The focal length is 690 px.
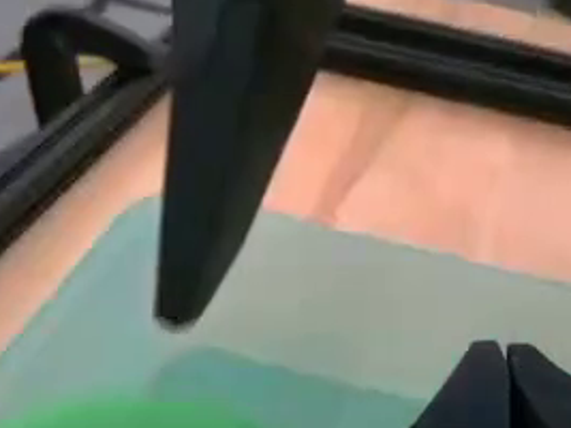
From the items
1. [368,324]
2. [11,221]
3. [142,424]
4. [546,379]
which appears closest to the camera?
[546,379]

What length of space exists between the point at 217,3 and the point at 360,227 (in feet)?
0.780

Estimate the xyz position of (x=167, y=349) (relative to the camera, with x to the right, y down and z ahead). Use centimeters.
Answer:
(-4.2, 5.1, 27.0)

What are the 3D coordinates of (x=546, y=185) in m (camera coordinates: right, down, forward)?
(0.140, -0.016, 0.356)

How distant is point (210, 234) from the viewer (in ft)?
0.341

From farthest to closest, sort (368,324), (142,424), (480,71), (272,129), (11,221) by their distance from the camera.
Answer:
(480,71), (11,221), (368,324), (142,424), (272,129)

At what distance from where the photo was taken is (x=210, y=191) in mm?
102

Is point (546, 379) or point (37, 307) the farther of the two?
point (37, 307)

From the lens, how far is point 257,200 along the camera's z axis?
116 millimetres

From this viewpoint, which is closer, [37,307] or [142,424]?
[142,424]

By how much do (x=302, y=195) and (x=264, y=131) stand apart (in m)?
0.236

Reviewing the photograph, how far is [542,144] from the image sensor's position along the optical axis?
388 millimetres

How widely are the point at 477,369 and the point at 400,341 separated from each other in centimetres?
18.4

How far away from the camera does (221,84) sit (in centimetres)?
9.8

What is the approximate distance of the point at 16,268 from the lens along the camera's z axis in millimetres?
302

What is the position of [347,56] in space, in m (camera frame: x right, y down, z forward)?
(0.040, -0.098, 0.438)

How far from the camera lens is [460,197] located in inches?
13.62

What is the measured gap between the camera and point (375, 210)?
1.107 feet

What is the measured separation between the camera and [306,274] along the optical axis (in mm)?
302

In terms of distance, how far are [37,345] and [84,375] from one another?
2.3 centimetres

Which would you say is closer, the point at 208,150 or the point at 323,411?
the point at 208,150

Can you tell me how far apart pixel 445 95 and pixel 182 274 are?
0.346 meters

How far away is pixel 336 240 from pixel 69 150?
0.414 feet
